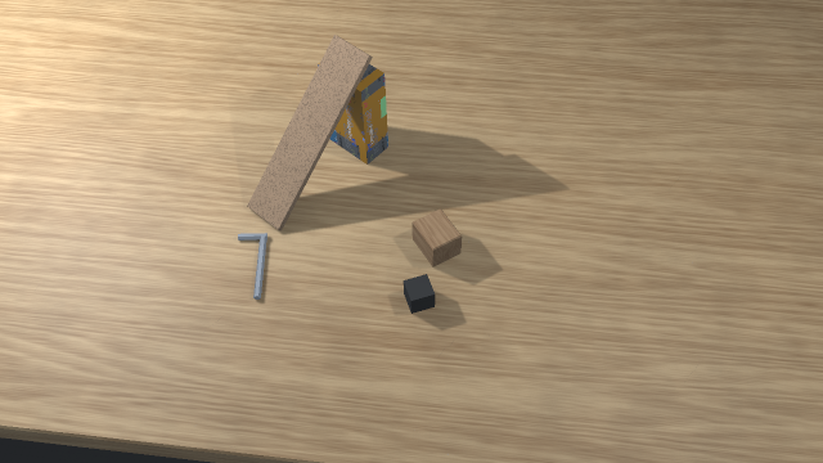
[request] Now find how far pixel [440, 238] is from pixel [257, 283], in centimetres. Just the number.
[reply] 19
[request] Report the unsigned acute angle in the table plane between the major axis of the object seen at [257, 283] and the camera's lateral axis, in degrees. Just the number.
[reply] 89
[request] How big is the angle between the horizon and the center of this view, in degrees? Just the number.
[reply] 54
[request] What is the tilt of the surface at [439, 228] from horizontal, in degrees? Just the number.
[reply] 0
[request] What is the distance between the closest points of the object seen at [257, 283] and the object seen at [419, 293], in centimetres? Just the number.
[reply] 14
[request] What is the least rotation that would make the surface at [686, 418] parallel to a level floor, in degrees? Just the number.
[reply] 0
